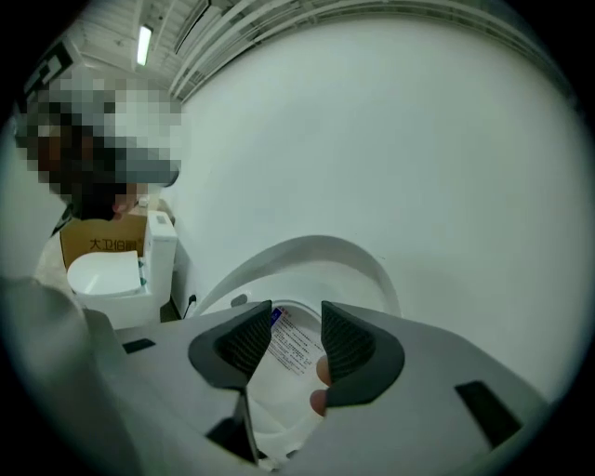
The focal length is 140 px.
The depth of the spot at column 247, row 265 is 267 millimeters.
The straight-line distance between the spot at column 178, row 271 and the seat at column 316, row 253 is 951 millimeters.
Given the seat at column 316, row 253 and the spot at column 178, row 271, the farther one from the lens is the spot at column 178, row 271.
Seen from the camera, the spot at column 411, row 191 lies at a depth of 218 millimeters.
